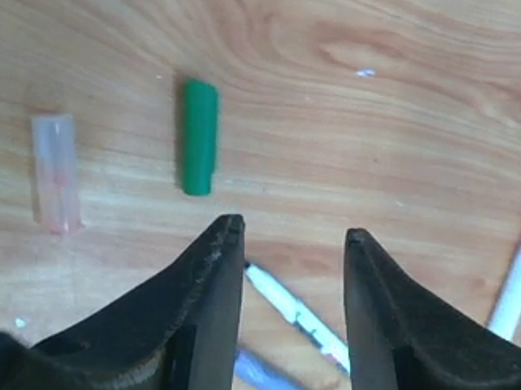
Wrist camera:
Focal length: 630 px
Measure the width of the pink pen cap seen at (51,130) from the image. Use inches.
0.5in
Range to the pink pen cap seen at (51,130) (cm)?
19.6cm
